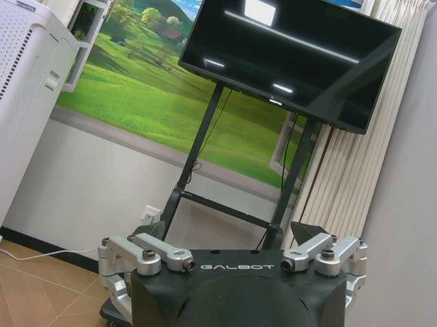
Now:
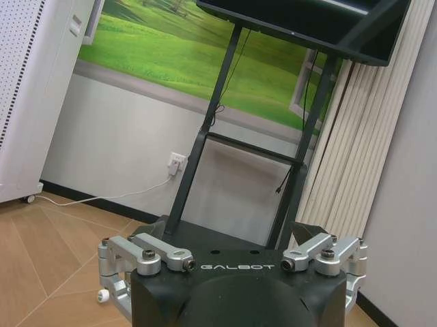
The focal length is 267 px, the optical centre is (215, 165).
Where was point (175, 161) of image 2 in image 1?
[148, 215]
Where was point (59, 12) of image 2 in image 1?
[34, 70]
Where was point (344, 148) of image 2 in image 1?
[322, 211]
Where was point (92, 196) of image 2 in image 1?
[60, 248]
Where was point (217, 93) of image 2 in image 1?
[196, 149]
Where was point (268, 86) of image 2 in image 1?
[249, 142]
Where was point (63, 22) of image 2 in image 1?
[37, 79]
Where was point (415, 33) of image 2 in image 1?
[391, 102]
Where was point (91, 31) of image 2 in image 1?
[74, 79]
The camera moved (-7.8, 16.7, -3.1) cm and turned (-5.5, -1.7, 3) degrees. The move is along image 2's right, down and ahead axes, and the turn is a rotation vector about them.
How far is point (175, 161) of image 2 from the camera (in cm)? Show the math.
Same point in image 1: (148, 215)
Lens distortion: small
Without the rotation = (148, 215) rotated by (5.5, 1.7, -3) degrees = (159, 192)
Shift in y = 192 − 161 = 31 px
Pixels from centre = 192 − 165 = 27 px
Depth = (focal length × move down − pixels from centre × move ahead) / shift = (267 × 16.7 − 27 × (-3.1)) / 31 = (4458.9 − (-83.7)) / 31 = 4542.6 / 31 = 146.5 cm
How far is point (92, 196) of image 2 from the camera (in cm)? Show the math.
Same point in image 1: (60, 248)
Lens distortion: small
Without the rotation = (60, 248) rotated by (5.5, 1.7, -3) degrees = (78, 227)
Shift in y = 227 − 196 = 31 px
Pixels from centre = 227 − 165 = 62 px
Depth = (focal length × move down − pixels from centre × move ahead) / shift = (267 × 16.7 − 62 × (-3.1)) / 31 = (4458.9 − (-192.2)) / 31 = 4651.1 / 31 = 150.0 cm
